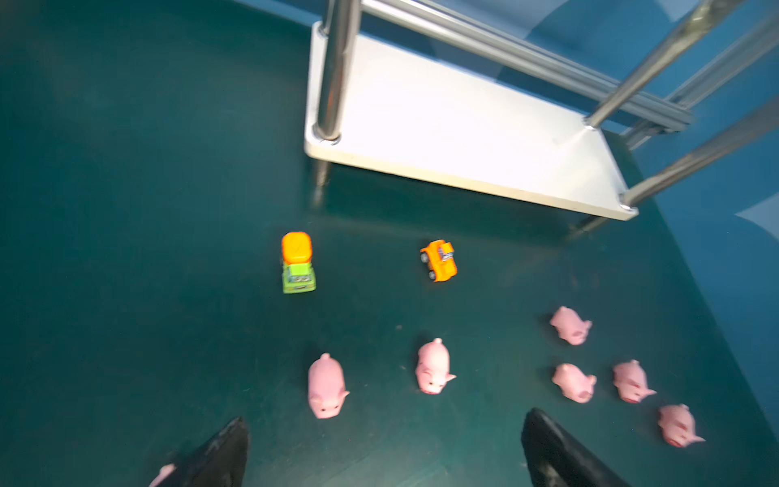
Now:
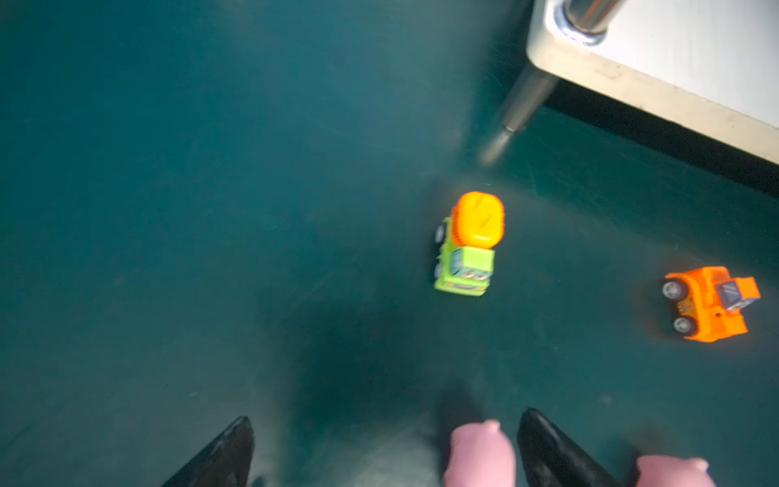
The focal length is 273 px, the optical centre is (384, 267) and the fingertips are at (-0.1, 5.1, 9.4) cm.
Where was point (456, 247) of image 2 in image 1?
[287, 266]
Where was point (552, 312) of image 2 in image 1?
[361, 287]
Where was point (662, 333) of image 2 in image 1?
[425, 282]
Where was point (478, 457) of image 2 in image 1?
[319, 374]
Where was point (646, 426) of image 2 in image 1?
[420, 333]
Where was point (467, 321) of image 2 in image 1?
[308, 307]
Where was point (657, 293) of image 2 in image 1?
[420, 261]
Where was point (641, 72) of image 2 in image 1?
[363, 154]
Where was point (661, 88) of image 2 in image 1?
[375, 161]
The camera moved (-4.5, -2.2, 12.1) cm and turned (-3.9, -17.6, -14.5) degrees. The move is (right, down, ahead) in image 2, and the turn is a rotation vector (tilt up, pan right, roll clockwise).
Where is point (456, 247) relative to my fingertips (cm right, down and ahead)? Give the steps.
Same point in image 1: (287, 266)
Lens distortion: small
Corrected for the turn = (287, 266) rotated by (3.9, 17.6, 14.5) degrees = (379, 235)
Disparity in x = 379 - 456 = -77 px
Pixels from centre = 379 - 384 = -5 px
Depth = (focal length * move right - pixels from centre * move ahead) / disparity = (273 * (-4.5) - (-5) * 12.1) / (-77) = (-1228.5 - (-60.5)) / (-77) = -1168 / (-77) = 15.2 cm
Right of the camera = (x - centre x) * depth / focal length = (456 - 384) * 15.2 / 273 = 4.0 cm
Down from the camera = (y - centre y) * depth / focal length = (247 - 267) * 15.2 / 273 = -1.1 cm
Offset = (right, down, depth) - fingertips = (4.0, -1.1, 15.2) - (-0.1, 5.1, 9.4) = (4.1, -6.2, 5.8) cm
Would the fingertips close on that exact spot? no
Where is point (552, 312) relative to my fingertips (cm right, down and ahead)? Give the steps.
Same point in image 1: (361, 287)
Lens distortion: small
Corrected for the turn = (361, 287) rotated by (3.9, 17.6, 14.5) degrees = (443, 273)
Disparity in x = 443 - 552 = -109 px
Pixels from centre = 443 - 384 = 59 px
Depth = (focal length * move right - pixels from centre * move ahead) / disparity = (273 * (-4.5) - 59 * 12.1) / (-109) = (-1228.5 - 713.9) / (-109) = -1942.4 / (-109) = 17.8 cm
Right of the camera ~ 11.0 cm
Down from the camera ~ 2.7 cm
Offset = (right, down, depth) - fingertips = (11.0, 2.7, 17.8) - (-0.1, 5.1, 9.4) = (11.1, -2.4, 8.4) cm
Would the fingertips close on that exact spot? no
